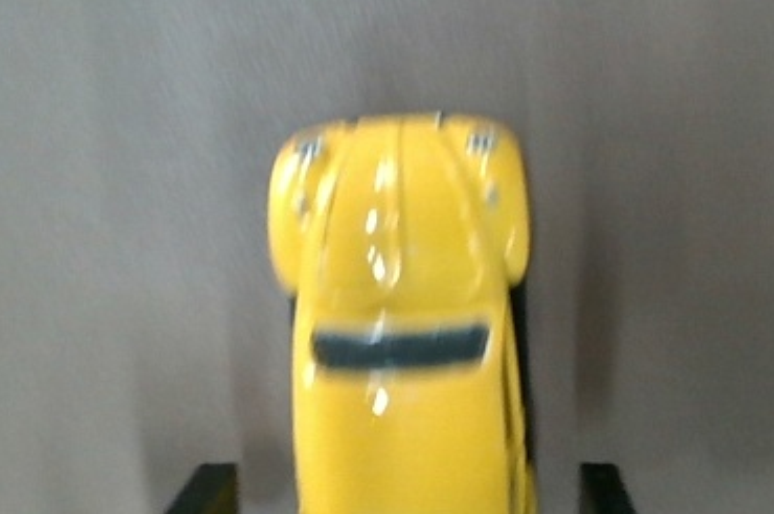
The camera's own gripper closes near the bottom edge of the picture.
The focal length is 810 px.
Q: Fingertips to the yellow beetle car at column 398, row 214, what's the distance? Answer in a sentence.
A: The gap between the jaw tips and the yellow beetle car is about 0.067 m.
